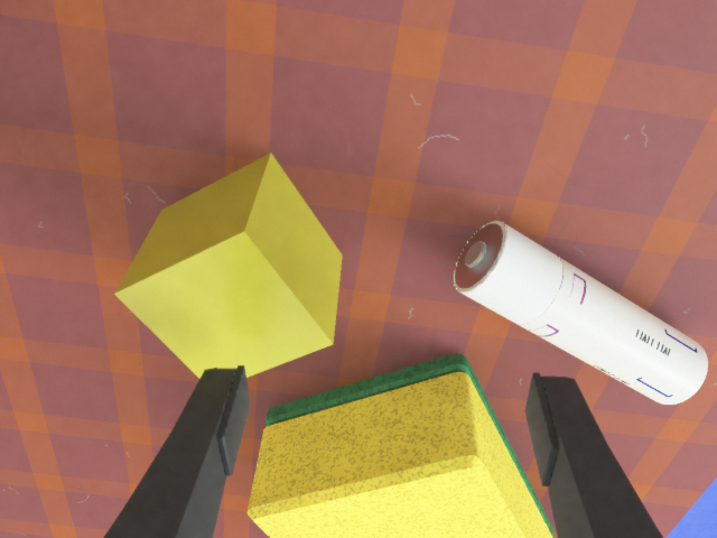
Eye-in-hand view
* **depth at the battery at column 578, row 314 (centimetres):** 13.5
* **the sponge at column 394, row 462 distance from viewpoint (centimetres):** 14.8
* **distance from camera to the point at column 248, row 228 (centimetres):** 11.0
